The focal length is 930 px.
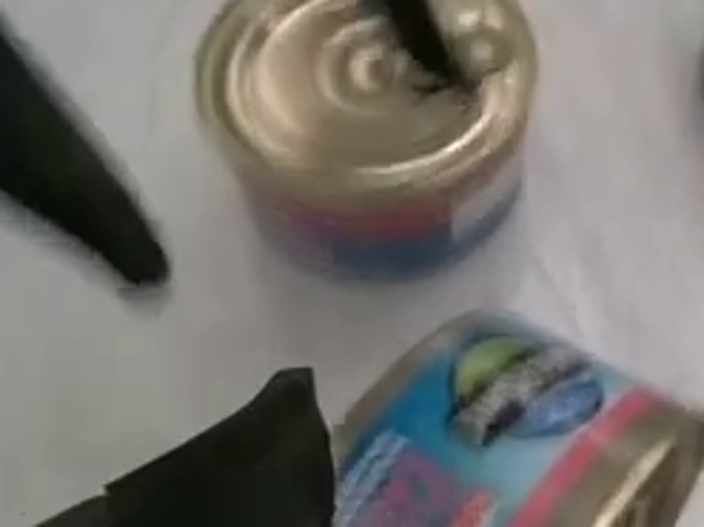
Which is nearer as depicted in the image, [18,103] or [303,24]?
[18,103]

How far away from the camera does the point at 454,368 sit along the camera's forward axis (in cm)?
14.1

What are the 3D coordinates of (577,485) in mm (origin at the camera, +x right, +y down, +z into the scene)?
(30, 30, 121)

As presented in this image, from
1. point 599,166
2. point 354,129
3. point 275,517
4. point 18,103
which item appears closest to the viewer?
point 275,517

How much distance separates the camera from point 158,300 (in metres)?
0.257

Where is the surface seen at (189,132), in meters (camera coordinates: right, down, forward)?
(-0.046, -0.039, 0.286)

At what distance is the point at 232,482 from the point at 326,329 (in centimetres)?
16.4

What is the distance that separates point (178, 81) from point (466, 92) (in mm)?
107

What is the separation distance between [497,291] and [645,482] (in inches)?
4.74

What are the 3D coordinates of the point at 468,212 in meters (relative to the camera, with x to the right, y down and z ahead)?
(0.030, -0.013, 0.229)

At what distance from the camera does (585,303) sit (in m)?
0.238

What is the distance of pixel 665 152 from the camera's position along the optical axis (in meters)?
0.260

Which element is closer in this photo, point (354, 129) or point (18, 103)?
point (18, 103)

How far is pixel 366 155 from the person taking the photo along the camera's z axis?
0.723 ft

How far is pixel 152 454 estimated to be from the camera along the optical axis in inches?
9.23

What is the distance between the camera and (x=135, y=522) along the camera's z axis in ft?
0.241

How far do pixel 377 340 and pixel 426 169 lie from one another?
5.0 cm

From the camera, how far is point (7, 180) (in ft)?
0.439

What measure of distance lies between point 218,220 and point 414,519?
15.6 centimetres

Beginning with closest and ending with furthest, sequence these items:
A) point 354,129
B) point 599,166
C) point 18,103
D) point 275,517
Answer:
point 275,517 < point 18,103 < point 354,129 < point 599,166

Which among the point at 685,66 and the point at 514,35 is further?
the point at 685,66

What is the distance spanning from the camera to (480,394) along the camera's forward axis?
0.135 m

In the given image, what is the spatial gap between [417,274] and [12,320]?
105mm
